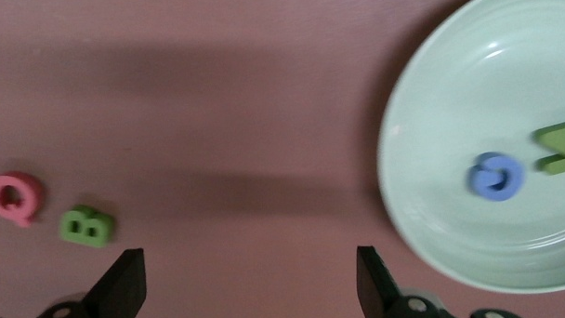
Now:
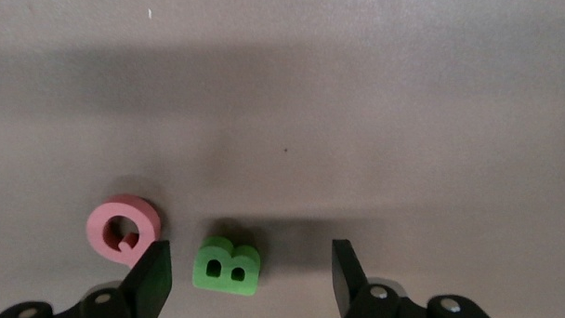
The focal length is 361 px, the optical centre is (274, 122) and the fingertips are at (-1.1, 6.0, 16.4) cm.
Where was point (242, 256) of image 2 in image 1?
[97, 219]
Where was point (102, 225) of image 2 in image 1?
out of view
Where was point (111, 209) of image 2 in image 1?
[3, 180]
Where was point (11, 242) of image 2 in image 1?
out of view
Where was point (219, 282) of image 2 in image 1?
[79, 237]
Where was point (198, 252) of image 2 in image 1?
[65, 214]
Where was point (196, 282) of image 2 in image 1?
[62, 236]
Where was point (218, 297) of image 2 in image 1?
[77, 248]
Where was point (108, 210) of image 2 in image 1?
[1, 181]
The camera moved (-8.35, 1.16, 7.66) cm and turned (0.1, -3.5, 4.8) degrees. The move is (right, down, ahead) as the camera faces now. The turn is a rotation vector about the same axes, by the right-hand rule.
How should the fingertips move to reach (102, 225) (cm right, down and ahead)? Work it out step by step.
In image 1: out of view, so can't triangulate
Estimated depth ≈ 16.5 cm
Right of the camera = (x - centre x) × depth / focal length = (102 - 274) × 16.5 / 361 = -7.9 cm
Down from the camera = (y - centre y) × depth / focal length = (225 - 122) × 16.5 / 361 = 4.7 cm
From the fingertips = (right, down, depth) - fingertips = (-7.9, 4.7, 16.5) - (-1.1, 6.0, 16.4) = (-6.8, -1.3, 0.1) cm
Between the fingers? no
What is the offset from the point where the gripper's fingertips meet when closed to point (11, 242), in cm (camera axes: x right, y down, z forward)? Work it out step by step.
In image 1: out of view, so can't triangulate
Estimated depth ≈ 17.9 cm
Right of the camera ≈ -13.2 cm
Down from the camera ≈ 6.0 cm
From the fingertips = (right, down, depth) - fingertips = (-13.2, 6.0, 17.9) - (-1.1, 6.0, 16.4) = (-12.1, 0.0, 1.5) cm
Between the fingers? no
